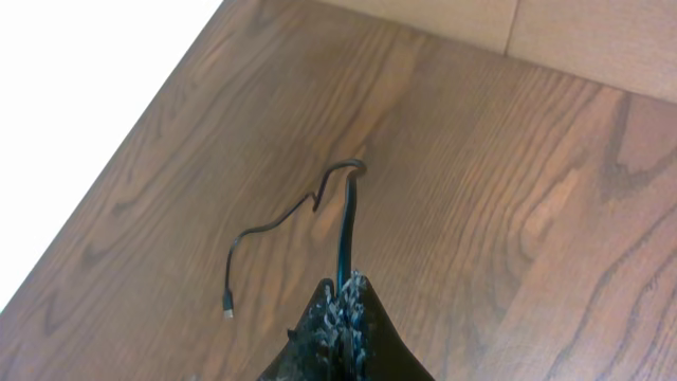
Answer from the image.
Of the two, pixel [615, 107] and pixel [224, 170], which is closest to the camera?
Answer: pixel [615, 107]
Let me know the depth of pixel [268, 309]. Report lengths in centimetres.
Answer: 35.8 cm
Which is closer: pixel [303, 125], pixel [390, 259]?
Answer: pixel [390, 259]
